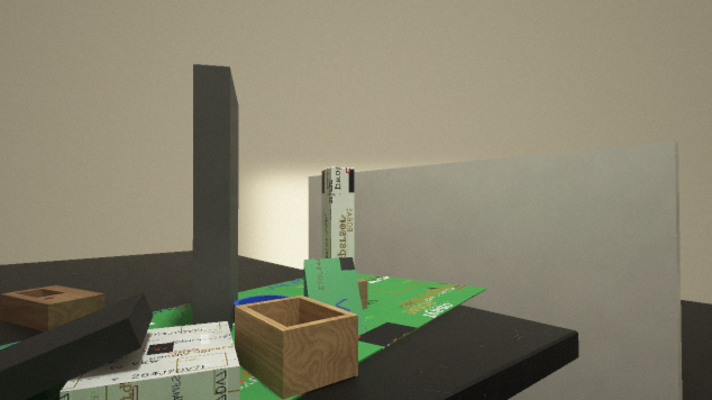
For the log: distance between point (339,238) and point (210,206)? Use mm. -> 240
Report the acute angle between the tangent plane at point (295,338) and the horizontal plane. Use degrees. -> 90
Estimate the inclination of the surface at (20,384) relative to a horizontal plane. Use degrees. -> 90
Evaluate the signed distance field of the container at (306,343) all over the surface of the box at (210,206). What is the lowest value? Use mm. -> 51
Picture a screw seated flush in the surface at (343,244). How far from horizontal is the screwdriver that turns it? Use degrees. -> 0
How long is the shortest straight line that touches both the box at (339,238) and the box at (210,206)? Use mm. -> 128
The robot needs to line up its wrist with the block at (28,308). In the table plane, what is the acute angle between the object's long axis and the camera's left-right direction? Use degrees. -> 29
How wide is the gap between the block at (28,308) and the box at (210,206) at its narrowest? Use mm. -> 108
